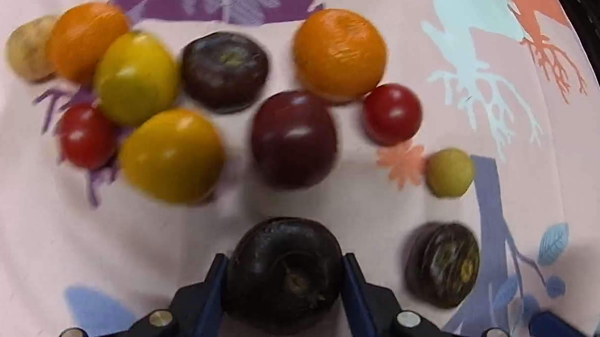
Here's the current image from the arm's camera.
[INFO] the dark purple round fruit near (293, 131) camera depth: 11.3 cm
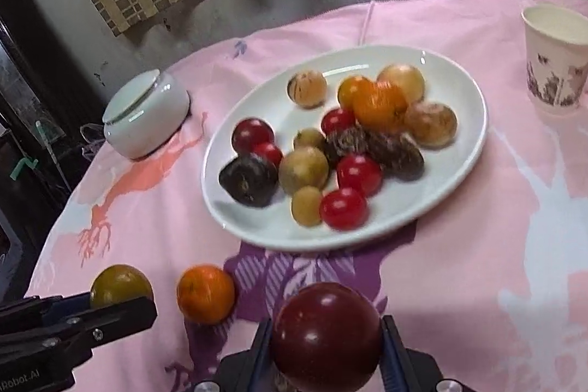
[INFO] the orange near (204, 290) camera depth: 22.3 cm
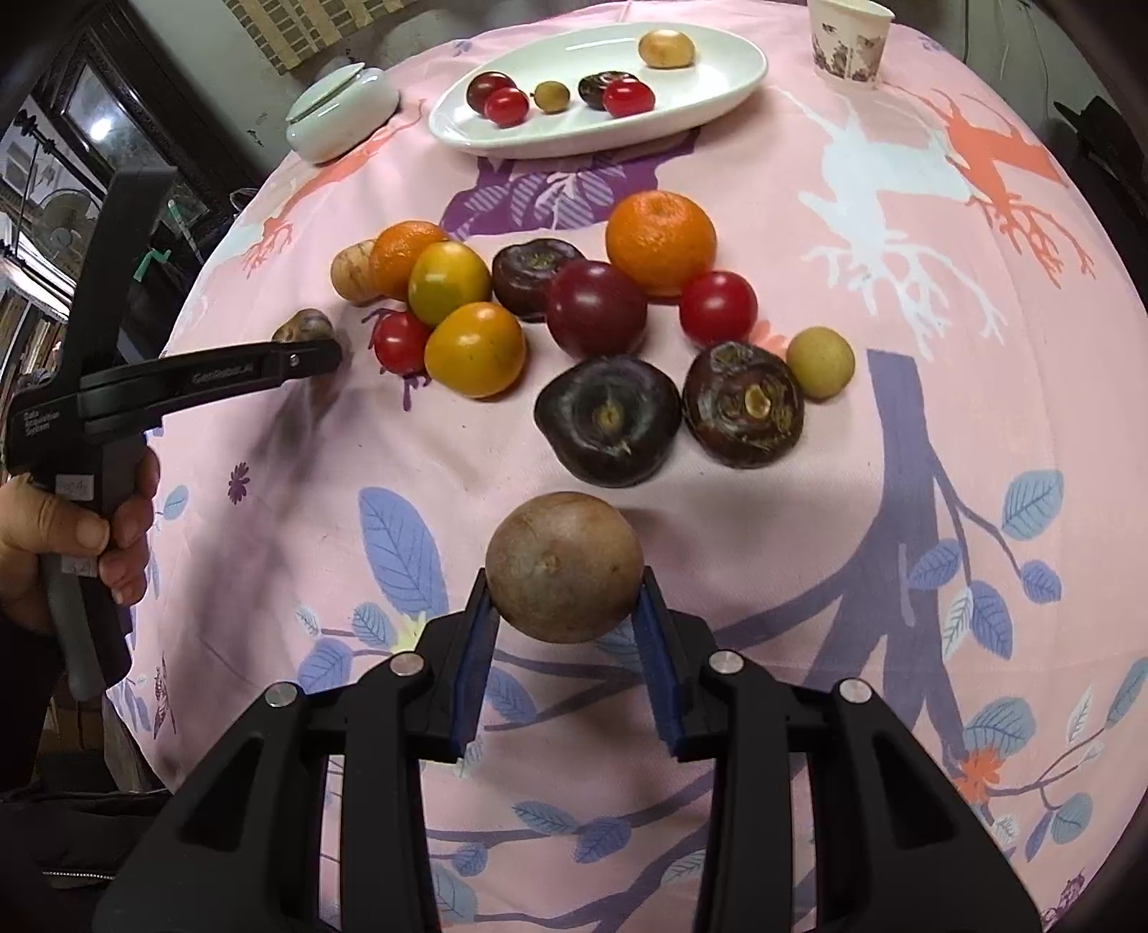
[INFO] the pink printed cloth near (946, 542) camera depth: 11.4 cm
